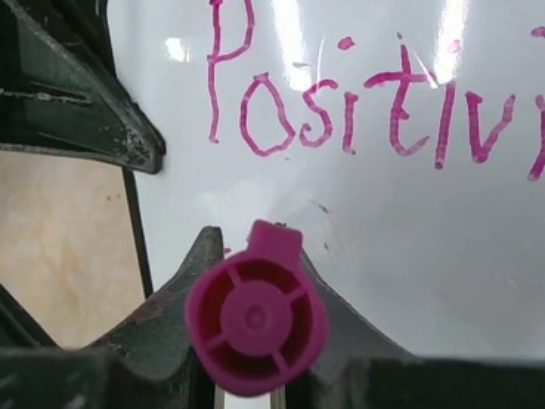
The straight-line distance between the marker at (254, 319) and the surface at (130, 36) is 15.7 cm.
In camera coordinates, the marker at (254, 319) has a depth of 7.7 cm.
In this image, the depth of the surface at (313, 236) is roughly 19.4 cm.
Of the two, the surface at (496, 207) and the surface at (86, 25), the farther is the surface at (86, 25).
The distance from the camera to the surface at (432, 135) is 15.9 cm.
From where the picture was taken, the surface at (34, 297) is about 38.2 cm away.
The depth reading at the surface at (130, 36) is 20.6 cm.
